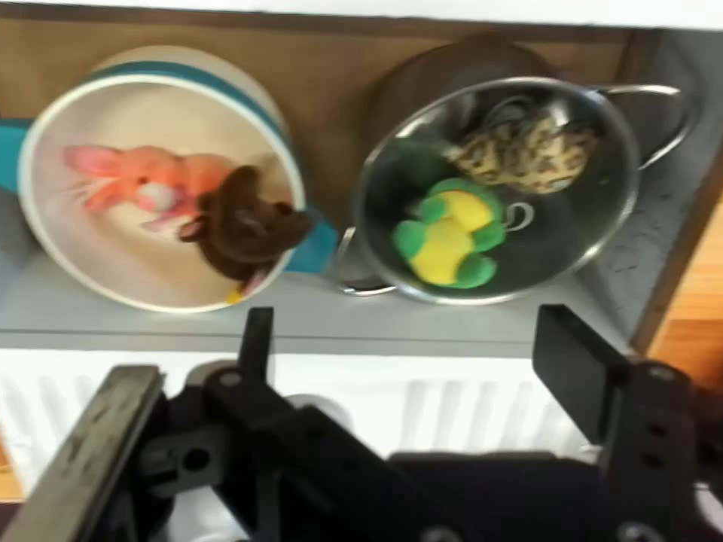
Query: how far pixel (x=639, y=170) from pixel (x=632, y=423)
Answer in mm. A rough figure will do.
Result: 186
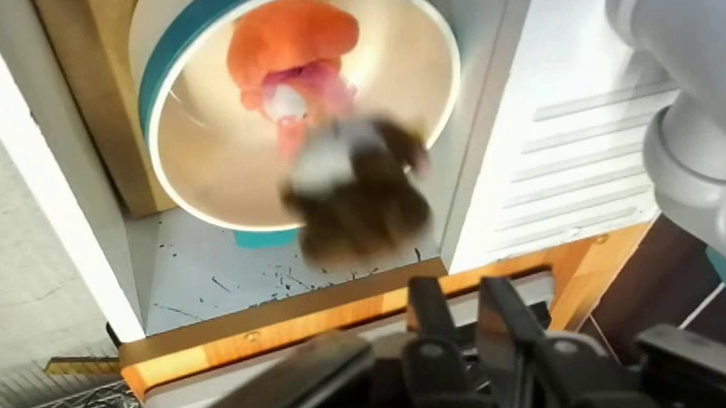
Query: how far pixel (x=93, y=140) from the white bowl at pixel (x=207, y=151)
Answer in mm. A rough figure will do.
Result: 57
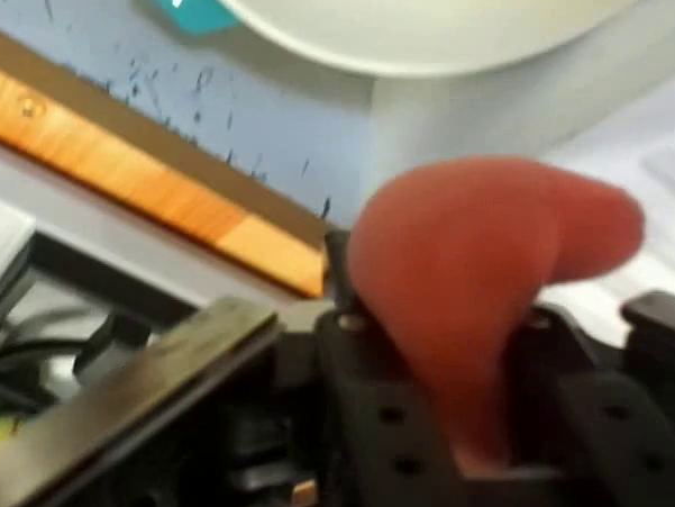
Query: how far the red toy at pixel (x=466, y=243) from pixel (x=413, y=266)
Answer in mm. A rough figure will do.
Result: 9
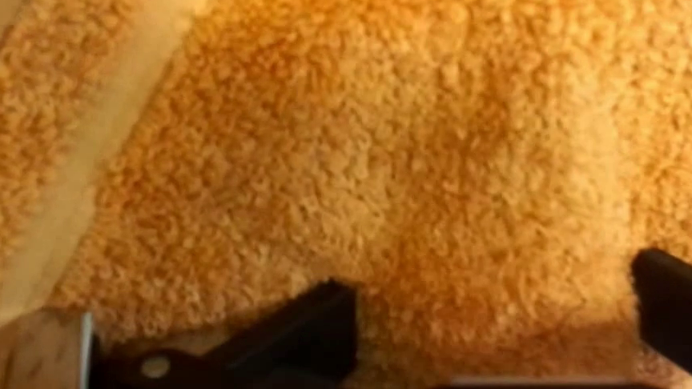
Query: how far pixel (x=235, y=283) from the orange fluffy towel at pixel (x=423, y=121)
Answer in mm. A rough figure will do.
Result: 52
